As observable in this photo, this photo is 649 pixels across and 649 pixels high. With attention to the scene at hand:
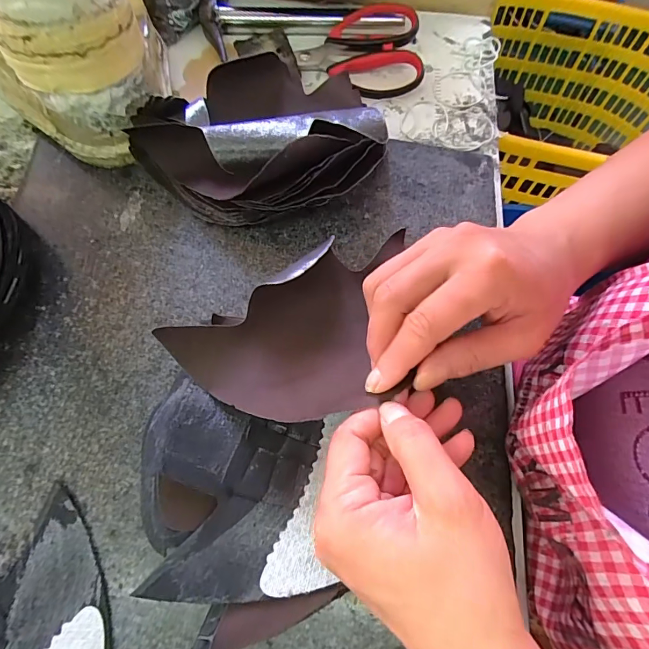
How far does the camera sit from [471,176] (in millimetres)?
354

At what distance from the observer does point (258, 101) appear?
1.149 ft

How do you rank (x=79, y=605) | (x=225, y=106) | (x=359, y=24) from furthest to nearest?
(x=359, y=24)
(x=225, y=106)
(x=79, y=605)

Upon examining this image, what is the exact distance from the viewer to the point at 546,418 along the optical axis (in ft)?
0.625

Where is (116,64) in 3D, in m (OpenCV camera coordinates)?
(-0.149, -0.187, 0.289)

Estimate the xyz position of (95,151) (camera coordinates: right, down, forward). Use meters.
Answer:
(-0.190, -0.143, 0.334)

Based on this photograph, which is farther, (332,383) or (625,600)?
(332,383)

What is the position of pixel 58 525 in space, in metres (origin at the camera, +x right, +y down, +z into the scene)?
(-0.162, 0.123, 0.245)

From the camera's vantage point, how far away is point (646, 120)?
0.840 metres

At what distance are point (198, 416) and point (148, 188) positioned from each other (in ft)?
0.683

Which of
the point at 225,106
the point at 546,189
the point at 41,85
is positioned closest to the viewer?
the point at 41,85

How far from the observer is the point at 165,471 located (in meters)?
0.232

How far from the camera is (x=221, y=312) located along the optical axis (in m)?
0.303

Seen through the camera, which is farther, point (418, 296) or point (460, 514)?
point (418, 296)

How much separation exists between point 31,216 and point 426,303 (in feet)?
1.082

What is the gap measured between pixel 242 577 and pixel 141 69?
365mm

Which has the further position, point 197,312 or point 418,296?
point 197,312

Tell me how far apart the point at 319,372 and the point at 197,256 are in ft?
0.462

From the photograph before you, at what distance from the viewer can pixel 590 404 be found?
21.1 centimetres

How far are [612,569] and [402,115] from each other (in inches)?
15.30

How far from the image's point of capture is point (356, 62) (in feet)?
1.307

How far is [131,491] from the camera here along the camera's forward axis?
0.842ft

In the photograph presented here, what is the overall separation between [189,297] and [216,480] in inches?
5.40
